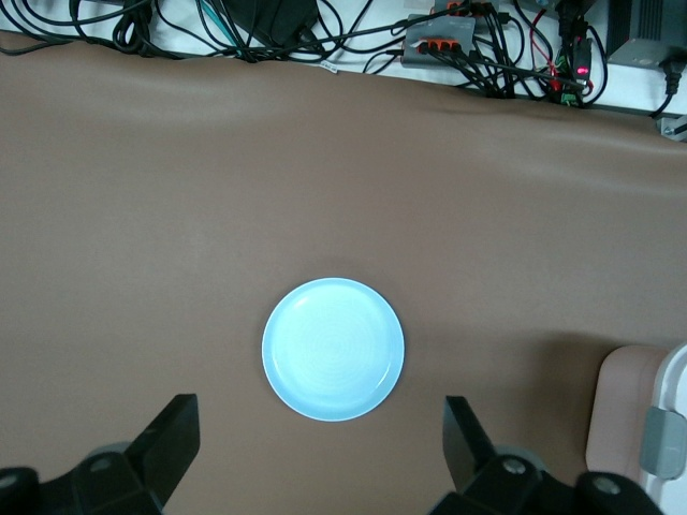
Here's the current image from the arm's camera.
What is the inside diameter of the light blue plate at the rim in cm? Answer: 17.2
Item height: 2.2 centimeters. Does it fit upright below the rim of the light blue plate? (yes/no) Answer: no
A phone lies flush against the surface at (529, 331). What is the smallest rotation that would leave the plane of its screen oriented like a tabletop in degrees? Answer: 0
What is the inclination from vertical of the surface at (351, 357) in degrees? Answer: 89
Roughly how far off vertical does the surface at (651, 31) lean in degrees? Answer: 89
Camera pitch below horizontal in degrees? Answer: 84
